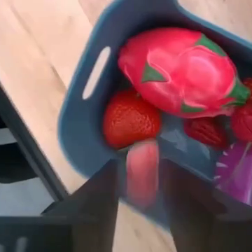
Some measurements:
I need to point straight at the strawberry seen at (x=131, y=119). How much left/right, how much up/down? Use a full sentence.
Aligning the claw with the strawberry seen at (x=131, y=119) in the end effector's frame takes 0.004m left and 0.011m up.

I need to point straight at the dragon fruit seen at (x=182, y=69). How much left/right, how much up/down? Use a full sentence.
Aligning the claw with the dragon fruit seen at (x=182, y=69) in the end effector's frame takes 0.021m right and 0.043m up.

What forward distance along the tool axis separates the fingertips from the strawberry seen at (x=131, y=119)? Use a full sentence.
The approach-axis offset between the TCP and the strawberry seen at (x=131, y=119) is 0.037m.

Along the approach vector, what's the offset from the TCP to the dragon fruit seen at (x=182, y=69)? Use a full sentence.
Looking down the gripper's axis, the fingertips are behind the dragon fruit seen at (x=182, y=69) by 0.021m.

